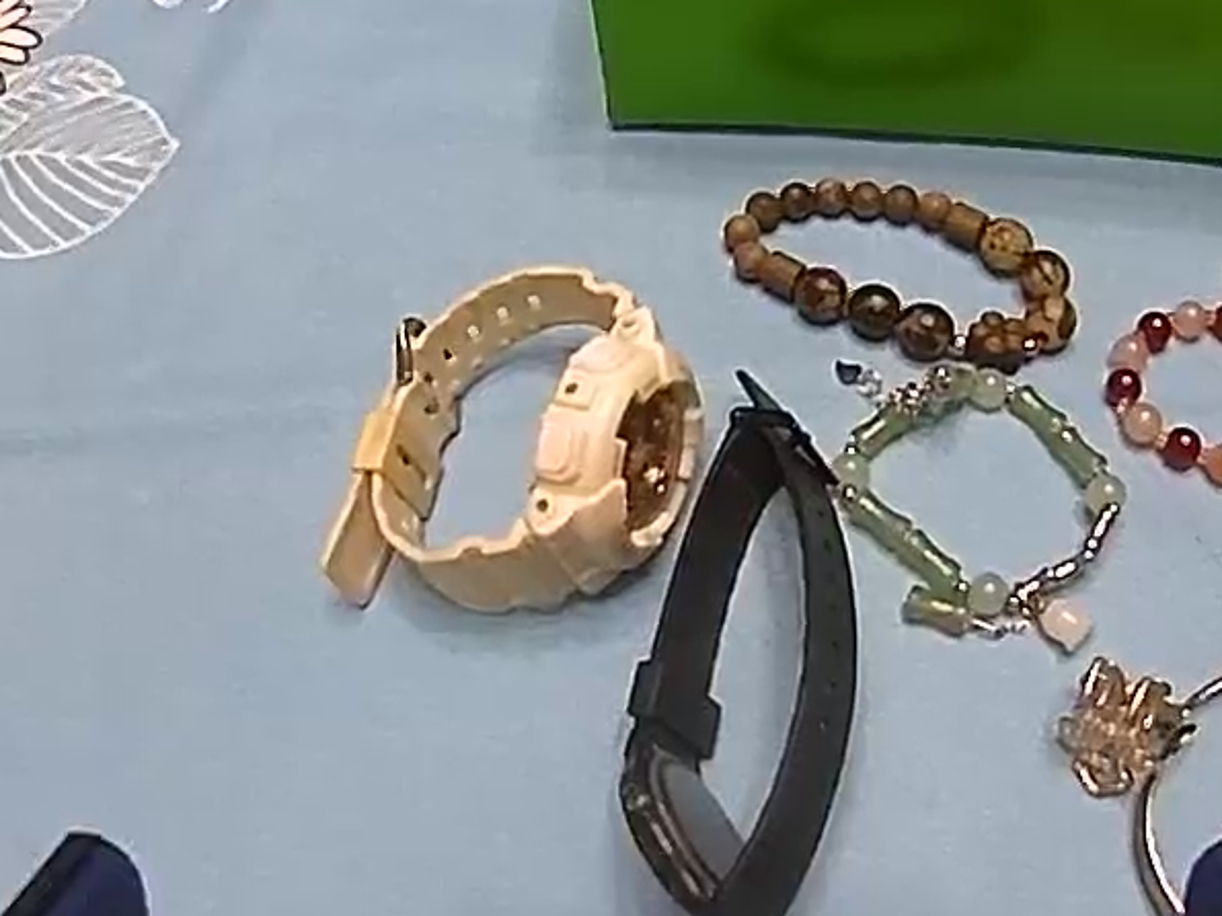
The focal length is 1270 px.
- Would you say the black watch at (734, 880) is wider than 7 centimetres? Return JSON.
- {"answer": false}
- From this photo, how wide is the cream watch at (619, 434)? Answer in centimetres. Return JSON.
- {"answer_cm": 6.5}
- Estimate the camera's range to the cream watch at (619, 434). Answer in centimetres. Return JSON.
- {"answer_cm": 21.7}
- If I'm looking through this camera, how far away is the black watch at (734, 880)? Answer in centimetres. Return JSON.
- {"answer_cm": 18.5}
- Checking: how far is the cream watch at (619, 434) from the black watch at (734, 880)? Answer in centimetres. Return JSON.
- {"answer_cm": 7.8}
